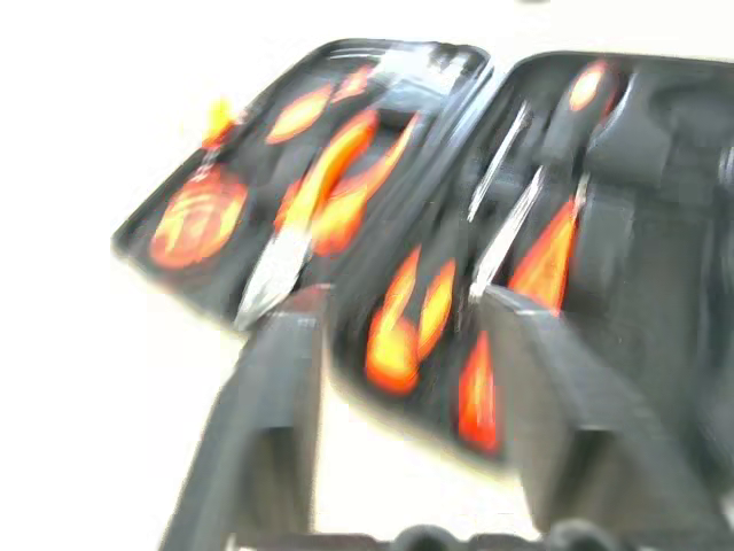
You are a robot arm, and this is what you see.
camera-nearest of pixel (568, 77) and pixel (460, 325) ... pixel (460, 325)
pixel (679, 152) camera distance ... 20.7 cm
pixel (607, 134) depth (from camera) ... 21.9 cm
